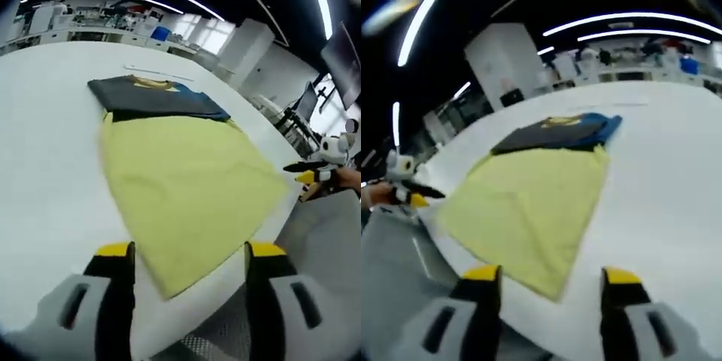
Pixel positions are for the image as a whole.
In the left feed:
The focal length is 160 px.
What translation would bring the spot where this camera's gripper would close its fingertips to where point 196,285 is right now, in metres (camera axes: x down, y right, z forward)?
(0.056, 0.012, 0.006)

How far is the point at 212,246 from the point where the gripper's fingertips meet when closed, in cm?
5.9

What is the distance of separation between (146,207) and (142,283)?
0.078 meters

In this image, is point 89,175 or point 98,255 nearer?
point 98,255

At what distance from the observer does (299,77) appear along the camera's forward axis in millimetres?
2905

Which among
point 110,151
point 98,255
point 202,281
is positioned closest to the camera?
point 98,255

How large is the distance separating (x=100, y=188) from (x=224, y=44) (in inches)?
235.18

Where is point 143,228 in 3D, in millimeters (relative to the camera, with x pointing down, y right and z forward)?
(47, -37, 149)

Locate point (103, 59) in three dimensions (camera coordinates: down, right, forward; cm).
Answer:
(-41.6, -27.6, 38.4)

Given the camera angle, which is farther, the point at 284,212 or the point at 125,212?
the point at 284,212

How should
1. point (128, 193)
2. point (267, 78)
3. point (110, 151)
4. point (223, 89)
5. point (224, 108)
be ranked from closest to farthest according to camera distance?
point (128, 193), point (110, 151), point (224, 108), point (223, 89), point (267, 78)

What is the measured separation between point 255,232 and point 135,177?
0.604 ft

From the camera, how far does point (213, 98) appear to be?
50.7cm

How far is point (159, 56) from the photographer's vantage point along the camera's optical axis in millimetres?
686

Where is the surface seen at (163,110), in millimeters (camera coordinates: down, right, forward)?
(-134, -33, 282)

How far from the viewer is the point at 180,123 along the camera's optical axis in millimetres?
291

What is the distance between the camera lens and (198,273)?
0.141 meters

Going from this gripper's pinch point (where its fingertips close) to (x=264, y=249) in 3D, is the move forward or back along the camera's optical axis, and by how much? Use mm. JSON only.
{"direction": "back", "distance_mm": 39}

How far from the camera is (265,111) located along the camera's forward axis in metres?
2.091

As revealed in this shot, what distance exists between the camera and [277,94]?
11.792ft

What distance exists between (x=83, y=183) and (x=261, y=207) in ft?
0.876

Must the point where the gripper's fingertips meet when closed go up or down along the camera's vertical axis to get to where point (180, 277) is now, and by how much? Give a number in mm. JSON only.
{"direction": "down", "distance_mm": 45}

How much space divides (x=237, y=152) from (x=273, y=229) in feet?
0.582

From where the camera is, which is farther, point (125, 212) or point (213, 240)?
point (213, 240)

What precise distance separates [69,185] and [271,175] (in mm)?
392

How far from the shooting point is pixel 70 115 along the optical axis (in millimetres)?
190

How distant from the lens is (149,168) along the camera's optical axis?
0.644ft
